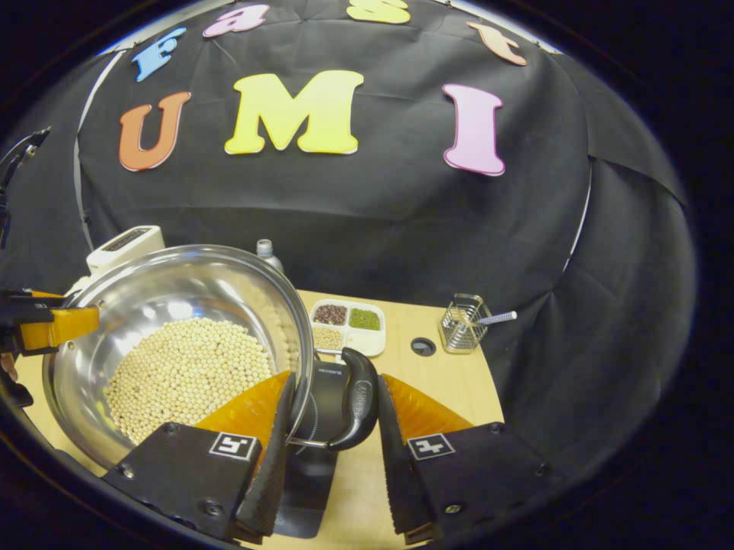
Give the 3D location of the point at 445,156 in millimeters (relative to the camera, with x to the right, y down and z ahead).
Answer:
(203, -324, 513)

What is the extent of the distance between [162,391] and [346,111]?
2.255 feet

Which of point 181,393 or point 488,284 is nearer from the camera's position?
point 181,393

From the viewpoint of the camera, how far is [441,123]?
47.1 centimetres

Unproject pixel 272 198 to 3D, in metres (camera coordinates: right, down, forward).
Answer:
(-0.245, -0.236, 0.589)

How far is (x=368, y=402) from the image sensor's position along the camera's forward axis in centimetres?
11.4

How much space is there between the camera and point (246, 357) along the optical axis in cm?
19.5

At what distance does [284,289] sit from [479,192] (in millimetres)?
572

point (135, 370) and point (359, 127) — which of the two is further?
point (359, 127)

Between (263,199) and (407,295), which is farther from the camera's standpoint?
(407,295)

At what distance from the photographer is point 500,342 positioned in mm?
807

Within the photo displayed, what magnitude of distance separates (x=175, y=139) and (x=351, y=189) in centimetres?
55.5

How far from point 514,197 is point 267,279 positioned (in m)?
0.65

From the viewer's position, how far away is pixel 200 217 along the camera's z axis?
59.0 centimetres

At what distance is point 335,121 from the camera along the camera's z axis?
1.603 ft

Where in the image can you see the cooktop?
(313, 428)

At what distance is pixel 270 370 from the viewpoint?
0.19 meters

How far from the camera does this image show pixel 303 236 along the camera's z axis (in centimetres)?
64.5
